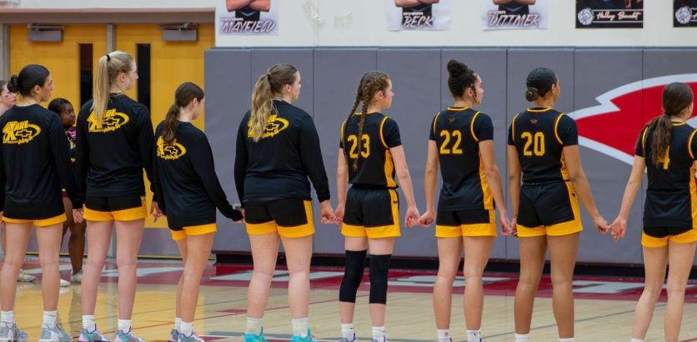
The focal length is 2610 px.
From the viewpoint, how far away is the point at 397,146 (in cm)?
1698

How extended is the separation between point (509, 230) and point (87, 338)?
3.38m

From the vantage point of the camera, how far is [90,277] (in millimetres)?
18326

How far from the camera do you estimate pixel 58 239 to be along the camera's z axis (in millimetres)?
18826

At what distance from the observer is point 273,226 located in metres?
17.5

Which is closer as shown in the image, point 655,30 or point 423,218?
point 423,218

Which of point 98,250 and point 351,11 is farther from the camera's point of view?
point 351,11

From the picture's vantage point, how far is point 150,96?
32.1 m

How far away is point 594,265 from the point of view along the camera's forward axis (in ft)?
92.3

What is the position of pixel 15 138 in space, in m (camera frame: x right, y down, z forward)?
(-2.35, -0.23, 18.40)

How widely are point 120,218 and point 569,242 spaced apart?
11.6 feet

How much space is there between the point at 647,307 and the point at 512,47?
12320mm

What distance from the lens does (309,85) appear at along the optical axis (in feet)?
96.9

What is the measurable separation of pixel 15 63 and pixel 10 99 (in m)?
9.80

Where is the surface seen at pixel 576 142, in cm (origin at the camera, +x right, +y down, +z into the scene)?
(141, -18, 1613)

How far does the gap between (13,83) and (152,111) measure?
29.3ft

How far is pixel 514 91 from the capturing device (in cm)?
2808

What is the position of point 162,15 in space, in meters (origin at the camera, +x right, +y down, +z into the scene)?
(-2.25, -1.88, 31.61)

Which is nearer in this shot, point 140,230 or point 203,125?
point 140,230

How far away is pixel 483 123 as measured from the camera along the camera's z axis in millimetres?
16563

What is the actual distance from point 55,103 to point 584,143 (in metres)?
5.81
